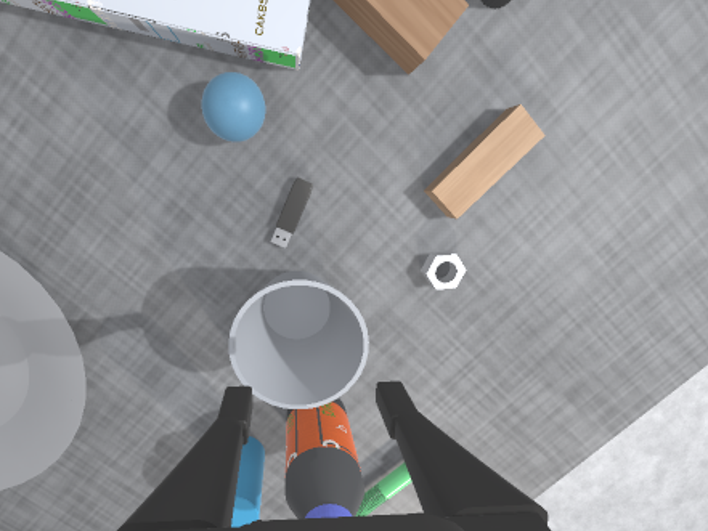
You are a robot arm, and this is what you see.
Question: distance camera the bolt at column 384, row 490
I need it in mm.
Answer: Looks like 326 millimeters.

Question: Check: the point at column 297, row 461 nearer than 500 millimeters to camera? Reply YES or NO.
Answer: YES

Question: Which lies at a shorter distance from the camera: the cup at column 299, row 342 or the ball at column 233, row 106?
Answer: the ball

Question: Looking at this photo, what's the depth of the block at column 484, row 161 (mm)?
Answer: Looks like 284 millimeters.

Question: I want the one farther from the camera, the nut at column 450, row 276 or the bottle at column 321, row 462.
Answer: It would be the nut.

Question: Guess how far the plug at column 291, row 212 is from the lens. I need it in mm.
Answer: Approximately 277 millimeters.

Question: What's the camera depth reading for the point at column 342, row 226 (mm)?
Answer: 294 millimeters from the camera.

